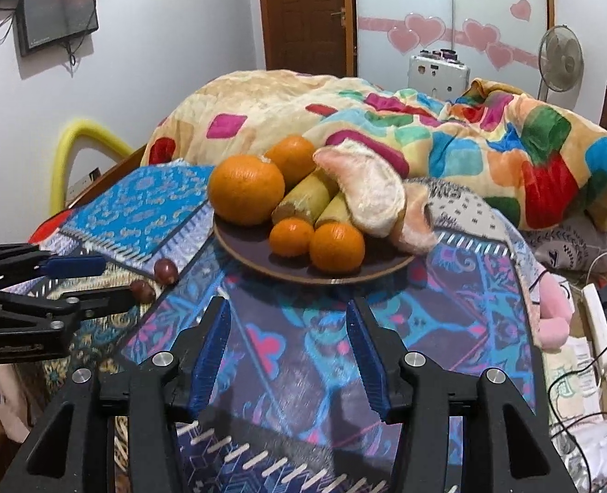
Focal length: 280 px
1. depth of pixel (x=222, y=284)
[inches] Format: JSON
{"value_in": 8.1}
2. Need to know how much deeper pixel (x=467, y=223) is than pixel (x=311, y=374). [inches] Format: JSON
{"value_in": 3.7}
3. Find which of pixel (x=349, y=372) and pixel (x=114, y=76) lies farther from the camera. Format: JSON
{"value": "pixel (x=114, y=76)"}
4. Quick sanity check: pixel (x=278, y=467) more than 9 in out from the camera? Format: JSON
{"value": false}
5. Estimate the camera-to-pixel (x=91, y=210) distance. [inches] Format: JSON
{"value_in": 12.0}
